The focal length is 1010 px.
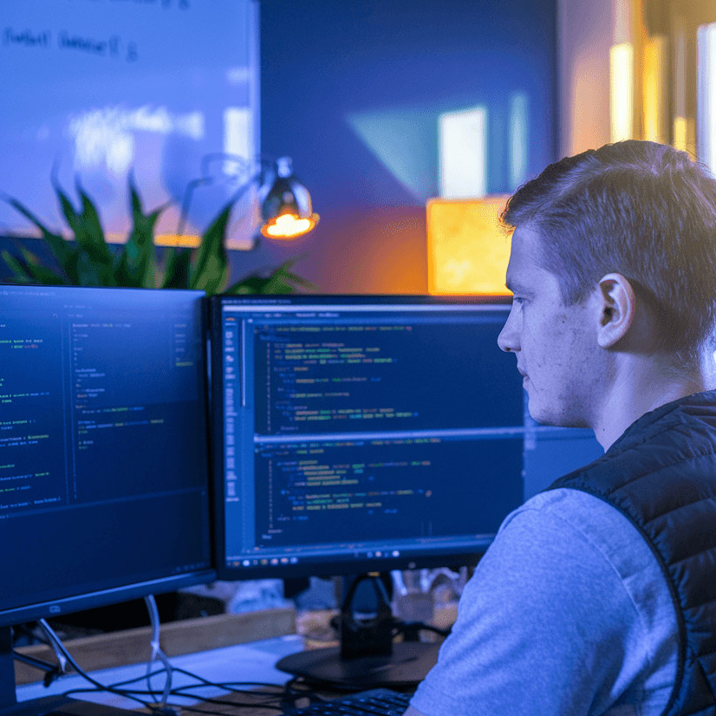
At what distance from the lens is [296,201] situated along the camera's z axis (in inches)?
111

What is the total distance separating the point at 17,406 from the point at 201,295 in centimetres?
31

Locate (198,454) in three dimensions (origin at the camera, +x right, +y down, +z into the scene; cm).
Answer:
(-21, 13, 132)

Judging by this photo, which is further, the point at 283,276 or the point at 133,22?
the point at 133,22

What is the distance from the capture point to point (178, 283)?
233 cm

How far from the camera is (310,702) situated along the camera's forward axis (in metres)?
1.25

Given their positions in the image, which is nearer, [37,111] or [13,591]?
[13,591]

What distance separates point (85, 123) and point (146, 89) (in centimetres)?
23

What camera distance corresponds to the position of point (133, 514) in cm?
123

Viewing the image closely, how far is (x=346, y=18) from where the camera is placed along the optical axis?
11.3 feet

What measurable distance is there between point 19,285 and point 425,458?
59 centimetres

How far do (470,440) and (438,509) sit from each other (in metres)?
0.11

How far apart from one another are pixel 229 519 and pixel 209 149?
6.60 ft

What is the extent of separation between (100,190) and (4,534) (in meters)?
1.97

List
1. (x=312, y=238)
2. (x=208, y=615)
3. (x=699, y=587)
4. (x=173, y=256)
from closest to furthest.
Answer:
(x=699, y=587) → (x=208, y=615) → (x=173, y=256) → (x=312, y=238)

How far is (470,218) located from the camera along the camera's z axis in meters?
3.24

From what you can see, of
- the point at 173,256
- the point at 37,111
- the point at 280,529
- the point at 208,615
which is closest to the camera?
the point at 280,529

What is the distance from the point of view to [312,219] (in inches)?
115

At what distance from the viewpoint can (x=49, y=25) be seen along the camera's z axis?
9.28 feet

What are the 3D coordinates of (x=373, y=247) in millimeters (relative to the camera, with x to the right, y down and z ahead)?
(53, -383, 3511)

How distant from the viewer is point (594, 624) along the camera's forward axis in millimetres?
685

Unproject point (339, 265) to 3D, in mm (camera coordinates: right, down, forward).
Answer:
(-63, -313, 3433)
